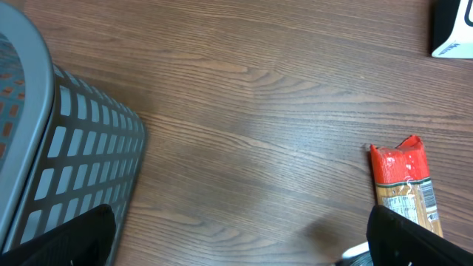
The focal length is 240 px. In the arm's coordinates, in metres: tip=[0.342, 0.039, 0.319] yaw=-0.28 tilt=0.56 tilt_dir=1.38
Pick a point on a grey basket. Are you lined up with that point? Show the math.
Grey basket: at (75, 140)
Spot straight below the gripper: (246, 171)
Error right in the picture ≈ -0.158 m
Error up in the picture ≈ 0.039 m
Picture right, in the arm's axes = (cos(yaw), sin(yaw)) = (cos(-0.28), sin(-0.28)) = (0.961, -0.276)
Picture up, in the arm's axes = (-sin(yaw), cos(yaw)) = (0.276, 0.961)
Move = error right · picture right + error up · picture up = -0.158 · (0.961, -0.276) + 0.039 · (0.276, 0.961) = (-0.141, 0.081) m
Goal = tip + move = (0.342, 0.039) + (-0.141, 0.081) = (0.201, 0.120) m
Length of the move = √((-0.141)² + 0.081²) = 0.163 m
Lined up (within 0.02 m)? 0.163 ≥ 0.02, so no
